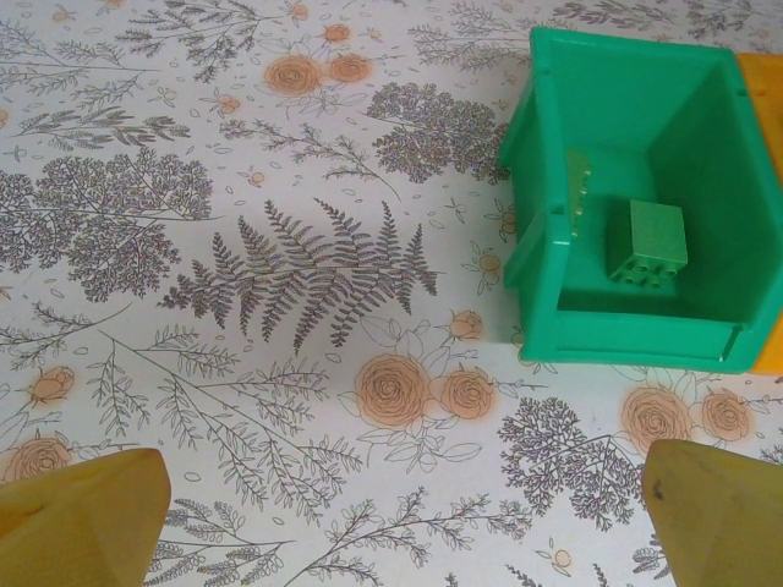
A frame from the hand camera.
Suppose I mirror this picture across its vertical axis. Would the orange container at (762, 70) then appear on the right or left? left
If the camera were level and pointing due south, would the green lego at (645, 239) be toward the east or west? west
